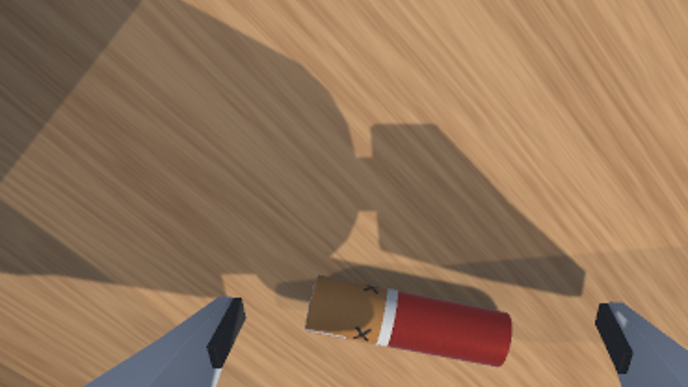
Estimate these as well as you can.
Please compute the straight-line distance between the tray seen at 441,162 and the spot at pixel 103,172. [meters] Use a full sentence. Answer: Measured point to point, the tray seen at 441,162 and the spot at pixel 103,172 are 0.077 meters apart.
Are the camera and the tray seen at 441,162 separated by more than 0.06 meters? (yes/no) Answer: yes
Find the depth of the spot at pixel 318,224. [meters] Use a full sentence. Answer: The distance from the camera to the spot at pixel 318,224 is 0.123 meters.
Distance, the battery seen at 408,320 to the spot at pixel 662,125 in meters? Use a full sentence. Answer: From the battery seen at 408,320 to the spot at pixel 662,125 it is 0.073 meters.
